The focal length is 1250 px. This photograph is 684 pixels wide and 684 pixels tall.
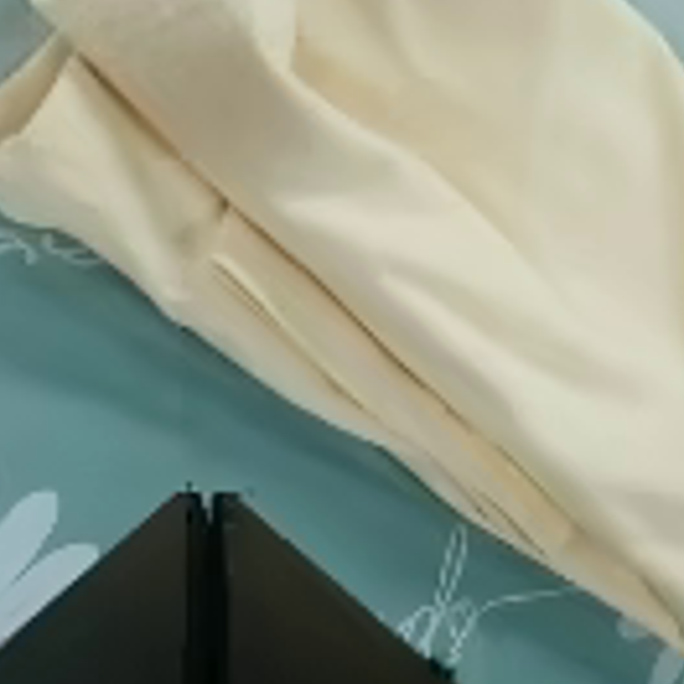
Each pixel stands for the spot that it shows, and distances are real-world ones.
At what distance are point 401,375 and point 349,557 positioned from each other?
2.36 inches

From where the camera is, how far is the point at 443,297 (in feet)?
1.174

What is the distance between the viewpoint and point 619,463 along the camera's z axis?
38.5 centimetres

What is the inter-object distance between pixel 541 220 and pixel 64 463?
173 mm

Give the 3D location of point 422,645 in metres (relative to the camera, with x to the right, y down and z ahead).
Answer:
(0.025, 0.097, 0.400)

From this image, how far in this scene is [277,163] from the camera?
1.129 feet

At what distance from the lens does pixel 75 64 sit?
1.105 ft

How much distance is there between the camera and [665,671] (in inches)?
18.12

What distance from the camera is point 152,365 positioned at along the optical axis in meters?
0.348

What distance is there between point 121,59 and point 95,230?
0.047 metres

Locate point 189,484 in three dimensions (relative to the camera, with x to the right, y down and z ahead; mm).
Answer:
(-43, 41, 353)

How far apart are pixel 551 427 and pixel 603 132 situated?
0.358 feet

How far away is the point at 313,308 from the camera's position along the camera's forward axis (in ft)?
1.170

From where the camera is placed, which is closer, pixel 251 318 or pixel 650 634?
pixel 251 318

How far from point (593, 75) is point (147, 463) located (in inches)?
7.84

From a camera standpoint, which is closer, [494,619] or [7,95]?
[7,95]

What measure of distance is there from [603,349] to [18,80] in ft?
0.630

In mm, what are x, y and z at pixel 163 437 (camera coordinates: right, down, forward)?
(-50, 27, 350)

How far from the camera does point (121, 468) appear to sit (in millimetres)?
342

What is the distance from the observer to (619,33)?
0.427 m
